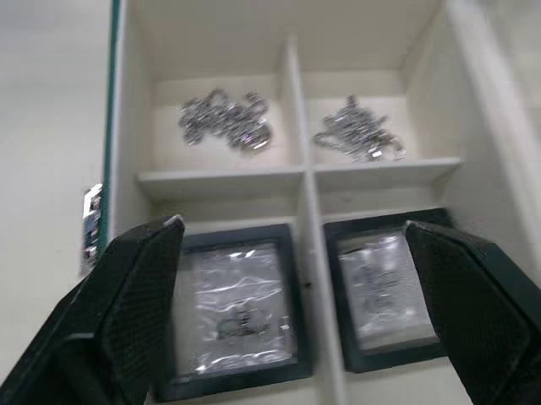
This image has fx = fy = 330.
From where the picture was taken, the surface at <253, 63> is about 7.7 in away.
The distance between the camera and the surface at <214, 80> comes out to 8.0 in.
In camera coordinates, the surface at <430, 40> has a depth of 7.0 in.
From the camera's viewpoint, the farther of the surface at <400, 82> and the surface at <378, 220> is the surface at <400, 82>.
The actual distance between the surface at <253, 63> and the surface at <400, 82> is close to 3.7 in.
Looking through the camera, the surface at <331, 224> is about 6.2 in away.
